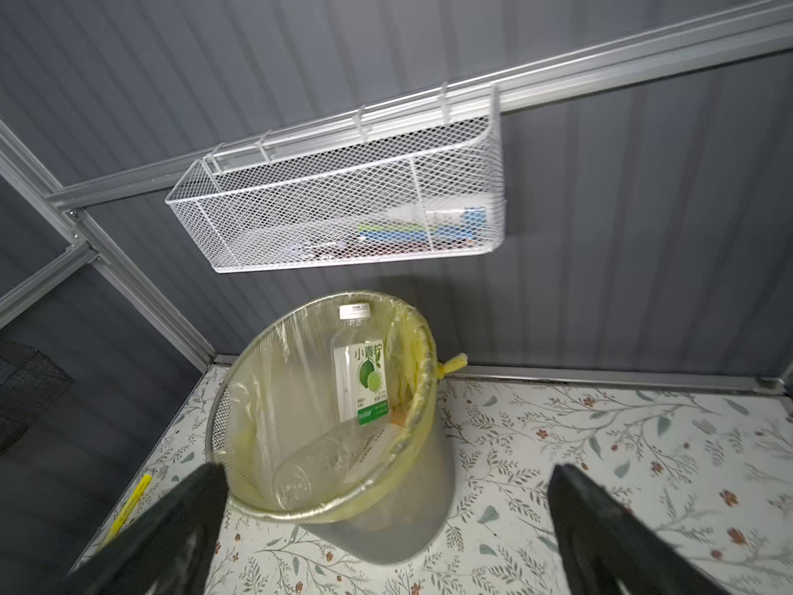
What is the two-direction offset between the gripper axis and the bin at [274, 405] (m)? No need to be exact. 0.16 m to the left, 0.23 m down
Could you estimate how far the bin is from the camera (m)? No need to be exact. 0.44 m
